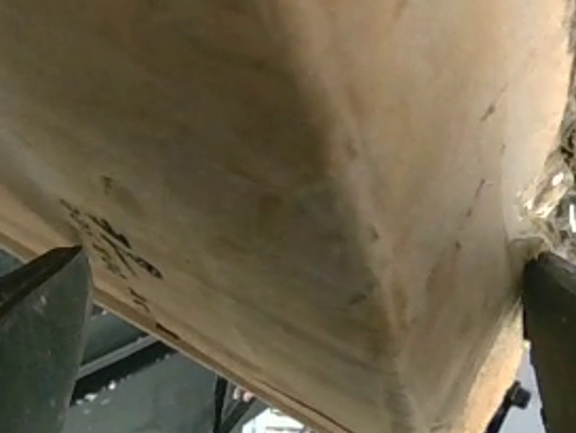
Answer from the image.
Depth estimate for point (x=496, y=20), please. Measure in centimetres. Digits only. 8.1
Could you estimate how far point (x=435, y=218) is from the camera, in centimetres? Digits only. 9.1
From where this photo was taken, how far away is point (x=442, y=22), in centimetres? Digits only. 7.2
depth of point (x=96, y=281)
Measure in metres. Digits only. 0.166
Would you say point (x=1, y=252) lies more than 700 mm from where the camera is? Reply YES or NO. NO.
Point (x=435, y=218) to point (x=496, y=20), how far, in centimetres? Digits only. 2.3
